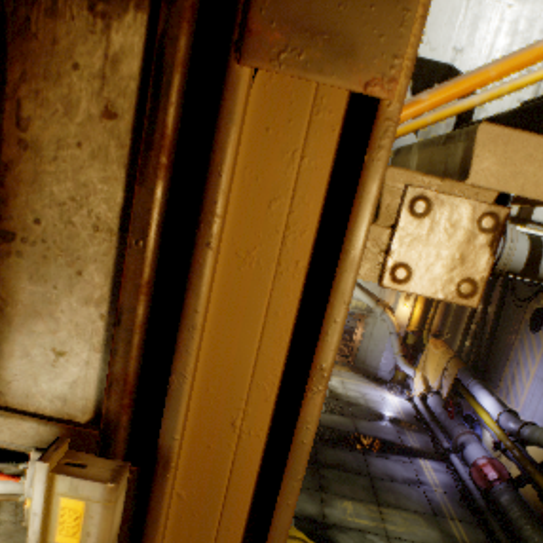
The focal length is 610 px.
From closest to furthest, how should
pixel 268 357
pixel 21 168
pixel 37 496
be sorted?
pixel 37 496, pixel 21 168, pixel 268 357

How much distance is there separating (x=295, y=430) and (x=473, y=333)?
2311 centimetres

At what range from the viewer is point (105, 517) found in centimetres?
182

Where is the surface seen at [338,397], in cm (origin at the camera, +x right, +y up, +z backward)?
(252, -483, -2230)

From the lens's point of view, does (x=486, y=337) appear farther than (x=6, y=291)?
Yes

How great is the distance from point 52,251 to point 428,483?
54.4ft

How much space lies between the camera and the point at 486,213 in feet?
8.61

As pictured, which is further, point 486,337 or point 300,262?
point 486,337

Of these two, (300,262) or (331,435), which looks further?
(331,435)

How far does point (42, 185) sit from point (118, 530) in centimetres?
117

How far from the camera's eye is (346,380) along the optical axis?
24721mm

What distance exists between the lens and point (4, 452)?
1.98 m

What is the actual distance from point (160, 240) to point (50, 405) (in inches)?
27.0

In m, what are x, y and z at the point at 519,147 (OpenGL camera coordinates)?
(1.01, 0.48, -2.63)

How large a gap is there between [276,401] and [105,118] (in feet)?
3.42

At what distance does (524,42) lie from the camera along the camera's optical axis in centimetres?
737

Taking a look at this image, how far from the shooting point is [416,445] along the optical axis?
757 inches

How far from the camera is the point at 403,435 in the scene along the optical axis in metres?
19.8

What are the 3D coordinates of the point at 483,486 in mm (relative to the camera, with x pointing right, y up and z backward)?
(5879, -6017, -16095)

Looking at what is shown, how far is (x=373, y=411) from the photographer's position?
2166 cm

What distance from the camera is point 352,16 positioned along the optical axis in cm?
175

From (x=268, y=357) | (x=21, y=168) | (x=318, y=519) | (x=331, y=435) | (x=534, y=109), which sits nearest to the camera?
(x=21, y=168)

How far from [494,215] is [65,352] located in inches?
70.8
